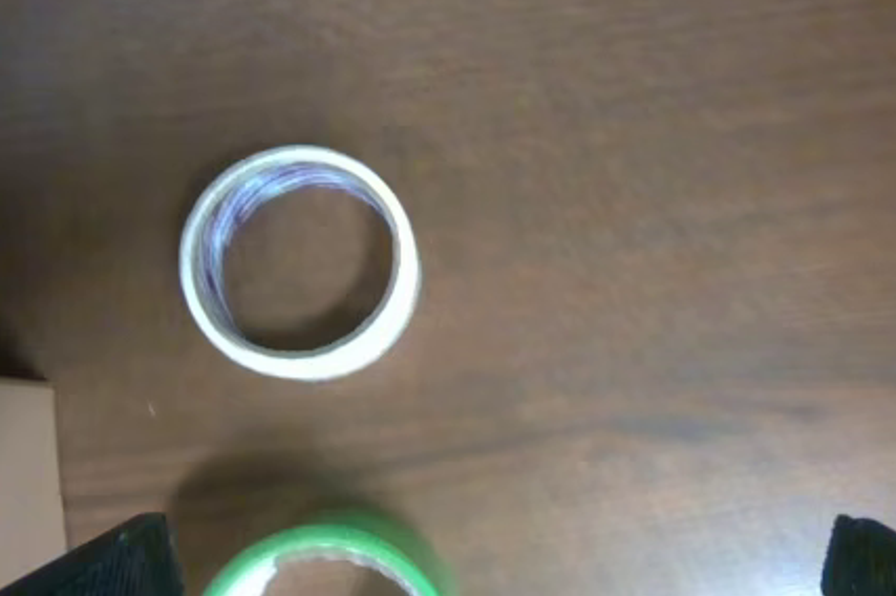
Input: Fingertips: closer than 7cm to the green tape roll? Reply YES or NO.
Output: NO
